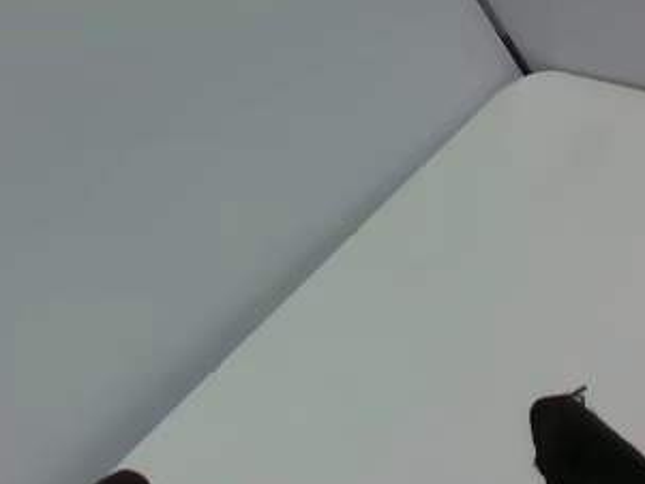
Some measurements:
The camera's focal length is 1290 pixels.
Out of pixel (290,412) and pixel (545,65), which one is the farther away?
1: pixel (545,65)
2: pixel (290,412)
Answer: 1: pixel (545,65)
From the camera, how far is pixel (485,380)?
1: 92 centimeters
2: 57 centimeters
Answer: 2: 57 centimeters
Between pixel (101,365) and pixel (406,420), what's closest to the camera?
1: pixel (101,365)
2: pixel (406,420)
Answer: 2: pixel (406,420)
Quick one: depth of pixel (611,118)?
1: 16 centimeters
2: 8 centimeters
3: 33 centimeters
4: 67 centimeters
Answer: 4: 67 centimeters
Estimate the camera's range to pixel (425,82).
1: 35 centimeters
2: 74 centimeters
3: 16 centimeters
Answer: 2: 74 centimeters
